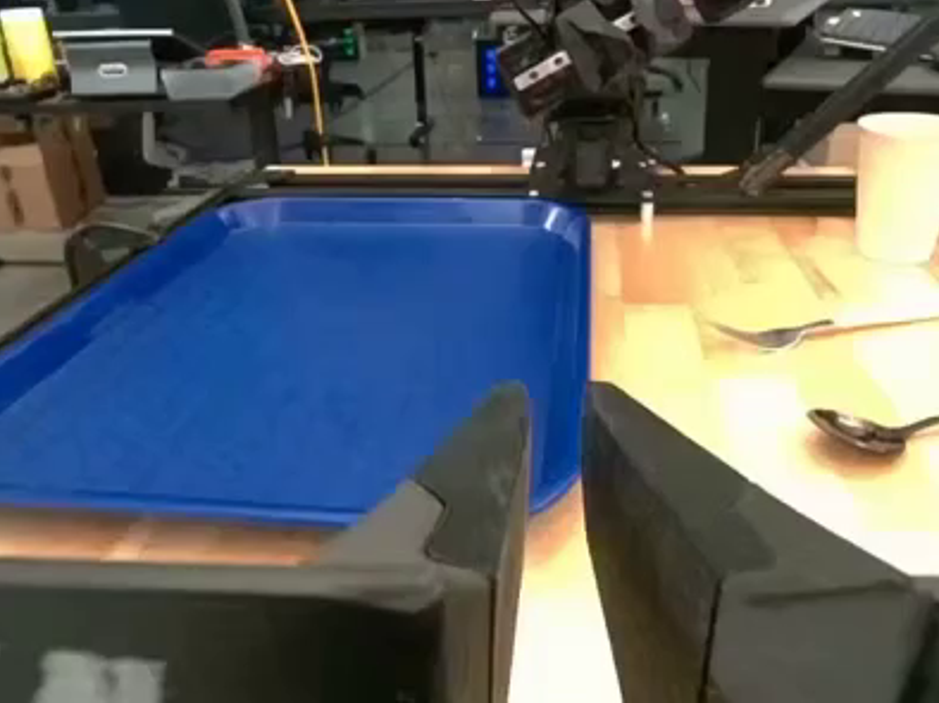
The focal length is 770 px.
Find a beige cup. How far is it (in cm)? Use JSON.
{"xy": [913, 144], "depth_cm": 58.1}
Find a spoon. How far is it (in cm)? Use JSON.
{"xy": [878, 439], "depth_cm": 38.3}
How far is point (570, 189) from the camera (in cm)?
74.1
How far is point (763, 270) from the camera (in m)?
0.61
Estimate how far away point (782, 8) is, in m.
1.25
